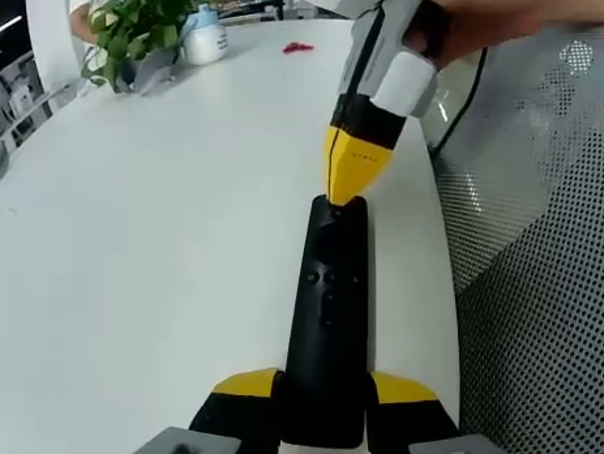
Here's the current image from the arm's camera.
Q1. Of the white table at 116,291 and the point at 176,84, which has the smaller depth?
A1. white table at 116,291

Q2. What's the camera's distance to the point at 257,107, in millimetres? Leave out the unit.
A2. 335

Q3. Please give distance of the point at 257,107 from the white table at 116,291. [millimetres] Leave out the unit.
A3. 275

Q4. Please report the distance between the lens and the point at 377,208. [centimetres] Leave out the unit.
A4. 20.1

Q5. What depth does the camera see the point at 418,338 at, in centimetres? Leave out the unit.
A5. 13.4

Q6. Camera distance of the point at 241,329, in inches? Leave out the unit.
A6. 5.8

